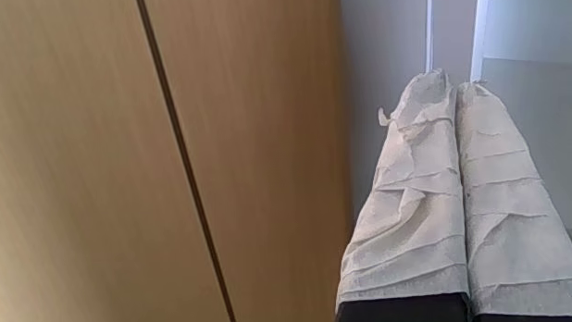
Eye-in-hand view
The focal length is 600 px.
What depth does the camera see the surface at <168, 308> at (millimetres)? About 833 mm
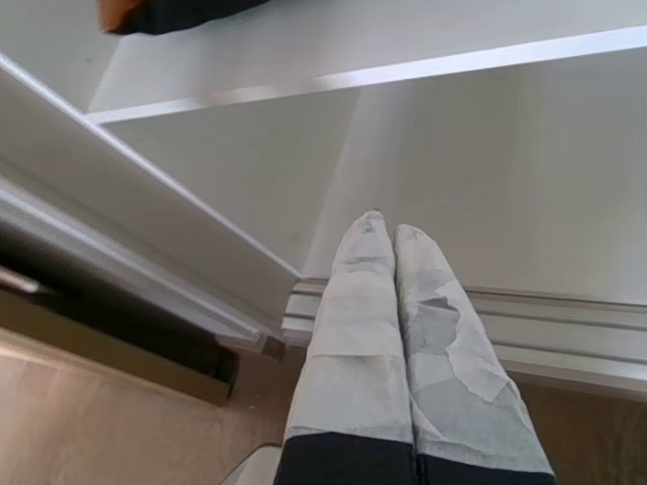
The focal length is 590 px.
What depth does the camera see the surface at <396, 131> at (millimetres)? About 1071 mm
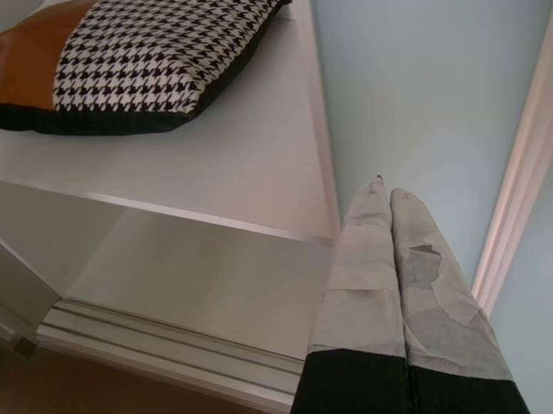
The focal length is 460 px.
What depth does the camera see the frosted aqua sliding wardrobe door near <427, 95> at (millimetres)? About 319 mm
